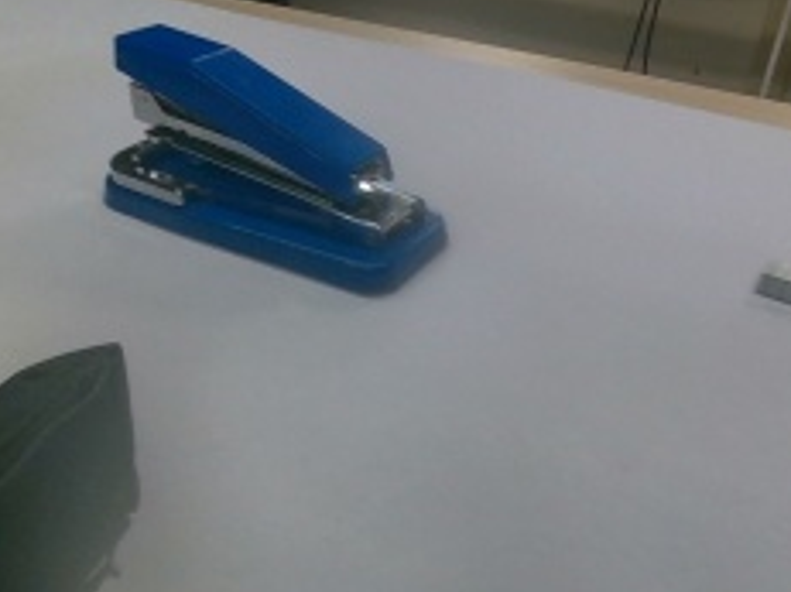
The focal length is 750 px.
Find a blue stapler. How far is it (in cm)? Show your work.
Location: (255, 176)
Opposite edges: (243, 251), (296, 91)
Size in the image = √((296 − 243)² + (251 − 91)²) = 169 px
Physical size ≈ 5.8 cm
Distance from the camera = focal length × physical size ÷ size in the image = 750 × 5.8 ÷ 169 = 25.7 cm
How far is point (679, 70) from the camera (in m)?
1.408
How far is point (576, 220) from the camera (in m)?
0.287
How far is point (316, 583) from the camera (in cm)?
15.9
